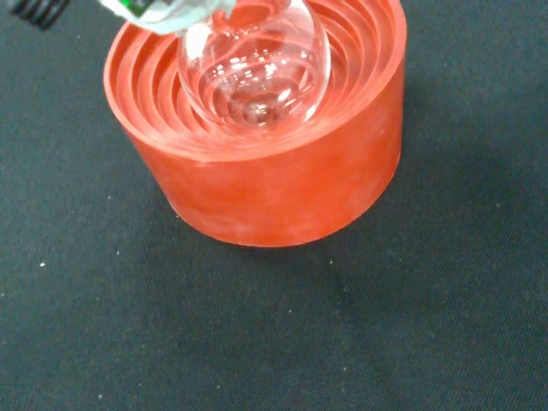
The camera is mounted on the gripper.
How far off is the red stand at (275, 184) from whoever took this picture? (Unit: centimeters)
approx. 14.9 cm
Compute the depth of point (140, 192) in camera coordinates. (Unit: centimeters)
approx. 20.1 cm
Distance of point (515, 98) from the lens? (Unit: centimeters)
approx. 19.7 cm
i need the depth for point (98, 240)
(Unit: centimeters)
approx. 19.2 cm
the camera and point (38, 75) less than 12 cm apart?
no
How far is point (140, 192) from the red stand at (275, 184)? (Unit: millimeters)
approx. 74 mm
